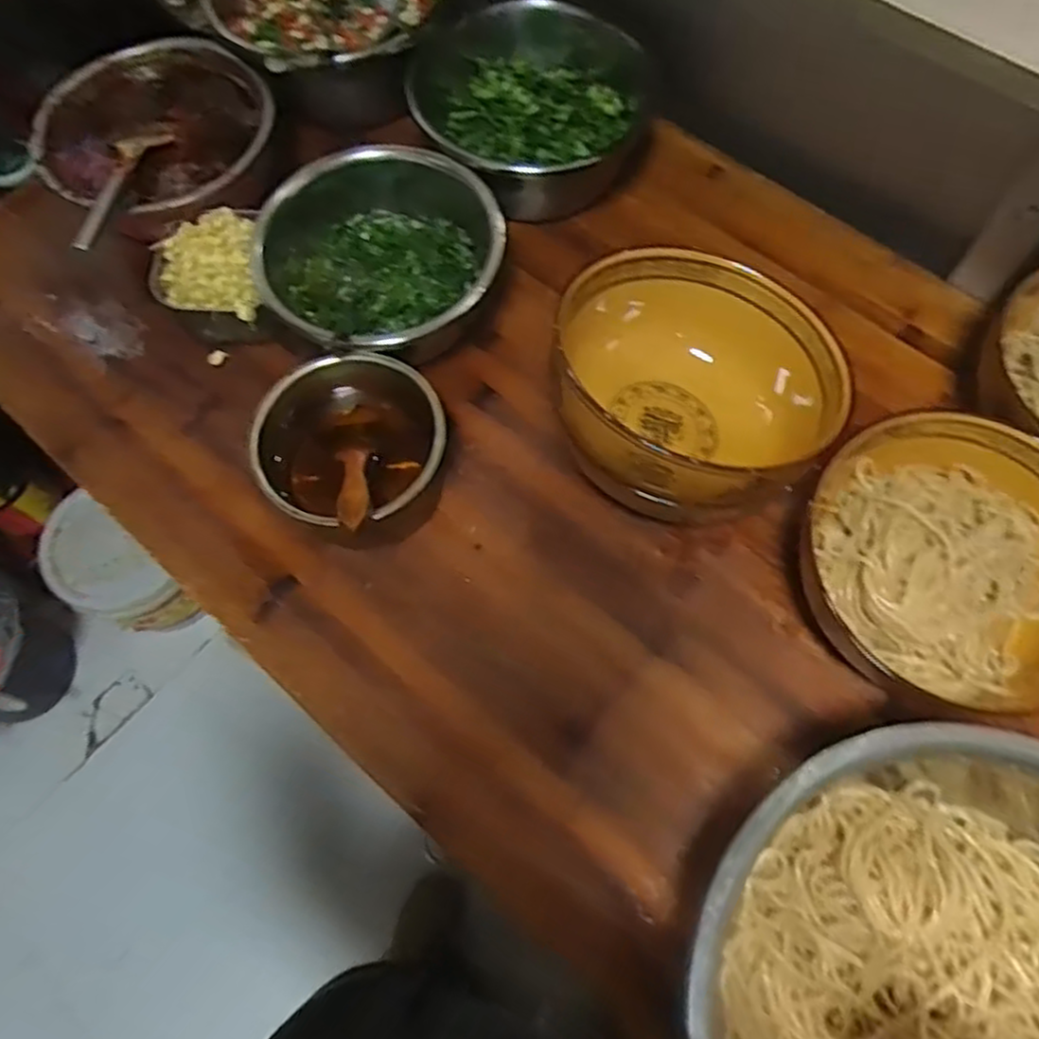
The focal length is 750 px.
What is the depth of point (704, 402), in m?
0.476
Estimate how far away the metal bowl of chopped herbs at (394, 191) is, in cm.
61.4
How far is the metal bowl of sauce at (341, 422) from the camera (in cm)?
55.1
